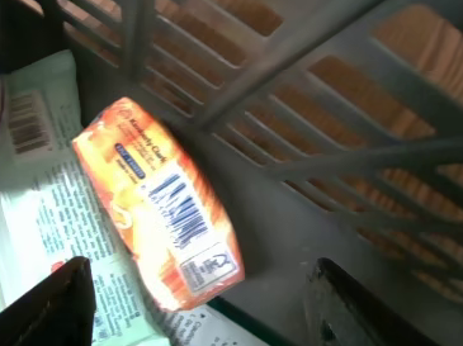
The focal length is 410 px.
Q1. Advancing 0.1 meters: do the gripper fingertips stop short of the barcode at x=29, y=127?
A1. no

Q2. Is the barcode positioned to the left of the end effector?
A2. yes

Q3. To line up sideways with the teal packet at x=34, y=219, should the gripper move to the left or to the right?
A3. left

